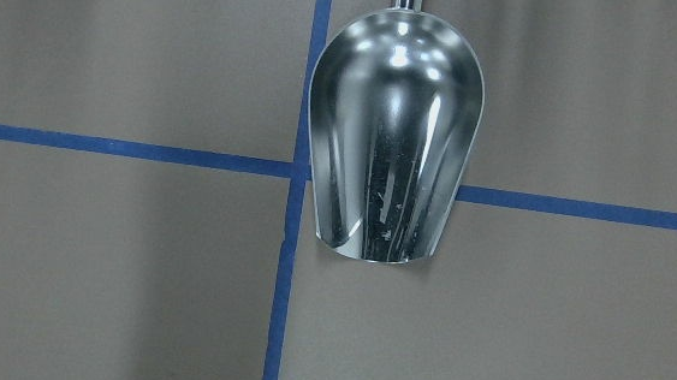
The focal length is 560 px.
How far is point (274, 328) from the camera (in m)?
0.35
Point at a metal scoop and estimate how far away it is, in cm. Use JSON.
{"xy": [393, 152], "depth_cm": 31.7}
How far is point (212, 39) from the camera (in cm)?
36.0
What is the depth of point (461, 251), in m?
0.34
